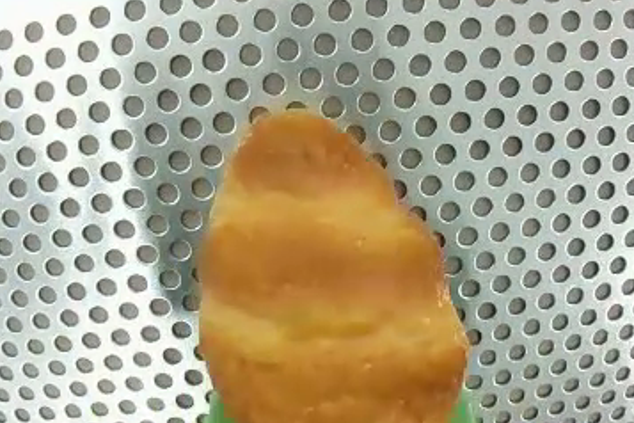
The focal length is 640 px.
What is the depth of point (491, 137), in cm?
14.4
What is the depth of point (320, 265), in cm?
10.6
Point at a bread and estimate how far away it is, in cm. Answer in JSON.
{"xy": [331, 335], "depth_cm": 10.5}
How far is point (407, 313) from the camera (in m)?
0.109
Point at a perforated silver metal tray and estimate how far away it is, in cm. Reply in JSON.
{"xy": [563, 32], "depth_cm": 13.7}
